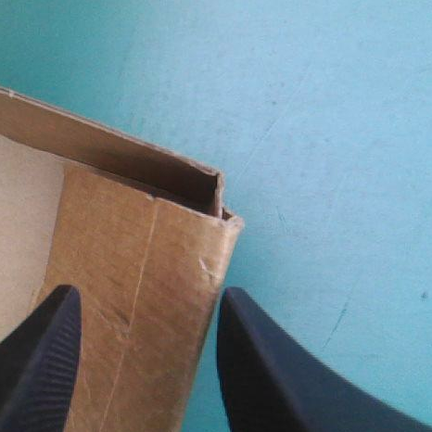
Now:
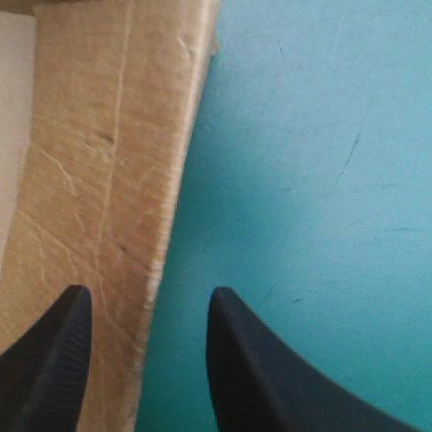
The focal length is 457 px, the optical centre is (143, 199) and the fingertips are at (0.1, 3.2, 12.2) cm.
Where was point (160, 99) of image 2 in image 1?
[179, 307]
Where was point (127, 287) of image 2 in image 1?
out of view
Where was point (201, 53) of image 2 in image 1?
[220, 277]
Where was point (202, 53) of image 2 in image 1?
[220, 277]
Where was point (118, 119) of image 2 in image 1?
[135, 305]
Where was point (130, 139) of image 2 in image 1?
[145, 330]
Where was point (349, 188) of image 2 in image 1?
[335, 353]
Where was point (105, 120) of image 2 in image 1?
[122, 300]
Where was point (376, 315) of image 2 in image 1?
out of view
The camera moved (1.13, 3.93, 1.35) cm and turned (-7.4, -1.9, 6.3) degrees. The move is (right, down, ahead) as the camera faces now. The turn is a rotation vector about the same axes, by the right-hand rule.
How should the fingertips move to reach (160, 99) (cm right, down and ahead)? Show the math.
In image 1: (179, 307)
Lens distortion: small
Without the rotation = (179, 307) rotated by (7.4, 1.9, -6.3) degrees = (202, 241)
Disparity in y = 241 - 99 = 142 px
Pixels from centre = 241 - 199 = 42 px
Depth = (focal length * move down - pixels from centre * move ahead) / disparity = (457 * 3.93 - 42 * 1.35) / 142 = (1796.01 - 56.7) / 142 = 1739.31 / 142 = 12.2 cm
Right of the camera = (x - centre x) * depth / focal length = (160 - 143) * 12.2 / 457 = 0.5 cm
Down from the camera = (y - centre y) * depth / focal length = (99 - 199) * 12.2 / 457 = -2.7 cm
From the fingertips = (right, down, depth) - fingertips = (0.5, -2.7, 12.2) - (0.1, 3.2, 12.2) = (0.4, -5.9, 0.0) cm
Between the fingers? no
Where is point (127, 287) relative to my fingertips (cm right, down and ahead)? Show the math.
In image 1: out of view, so can't triangulate
Depth by eye ≈ 13.4 cm
Right of the camera = (x - centre x) * depth / focal length = (127 - 143) * 13.4 / 457 = -0.5 cm
Down from the camera = (y - centre y) * depth / focal length = (287 - 199) * 13.4 / 457 = 2.6 cm
From the fingertips = (right, down, depth) - fingertips = (-0.5, 2.6, 13.4) - (0.1, 3.2, 12.2) = (-0.6, -0.6, 1.2) cm
Between the fingers? maybe
